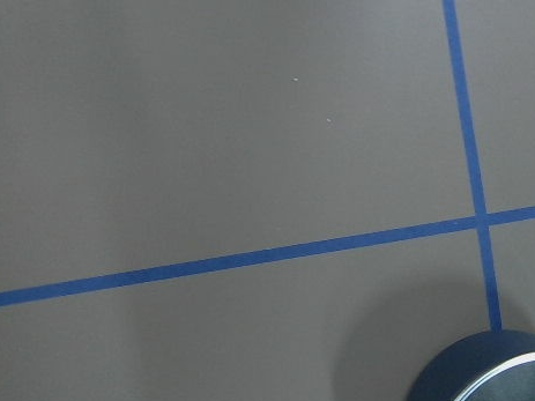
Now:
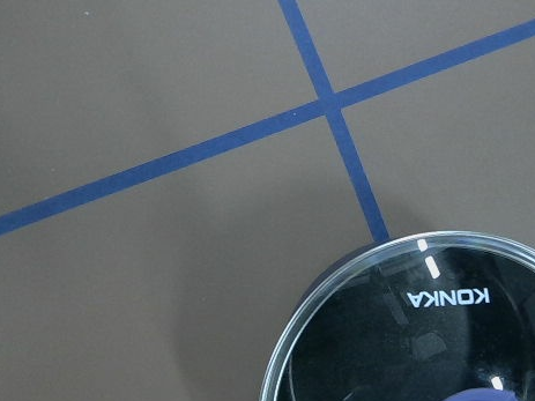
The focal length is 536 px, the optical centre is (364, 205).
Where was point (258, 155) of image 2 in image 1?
[423, 248]
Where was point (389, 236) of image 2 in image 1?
[502, 326]
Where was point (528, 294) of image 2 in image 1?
out of view
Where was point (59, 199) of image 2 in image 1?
[277, 251]
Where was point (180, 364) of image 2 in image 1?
[334, 389]
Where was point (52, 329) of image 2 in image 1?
[250, 345]
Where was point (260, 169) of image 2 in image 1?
[422, 258]
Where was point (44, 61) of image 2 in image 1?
[290, 149]
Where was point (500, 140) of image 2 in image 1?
out of view
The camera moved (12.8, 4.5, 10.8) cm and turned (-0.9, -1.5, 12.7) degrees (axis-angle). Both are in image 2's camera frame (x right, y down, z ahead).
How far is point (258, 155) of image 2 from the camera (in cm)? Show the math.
In image 1: (423, 248)
Lens distortion: small
Without the rotation = (423, 248) rotated by (0.9, 1.5, -12.7) degrees = (444, 224)
Parallax in x = 444 - 258 = 186 px
Pixels from centre = 444 - 364 = 80 px
Depth = (focal length * move right - pixels from centre * move ahead) / parallax = (536 * 12.8 - 80 * 10.8) / 186 = (6860.8 - 864) / 186 = 5996.8 / 186 = 32.2 cm
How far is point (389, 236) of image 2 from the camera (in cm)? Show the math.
In image 1: (502, 326)
Lens distortion: small
Without the rotation = (502, 326) rotated by (0.9, 1.5, -12.7) degrees = (539, 283)
Parallax in x = 539 - 389 = 150 px
Pixels from centre = 539 - 364 = 175 px
Depth = (focal length * move right - pixels from centre * move ahead) / parallax = (536 * 12.8 - 175 * 10.8) / 150 = (6860.8 - 1890) / 150 = 4970.8 / 150 = 33.1 cm
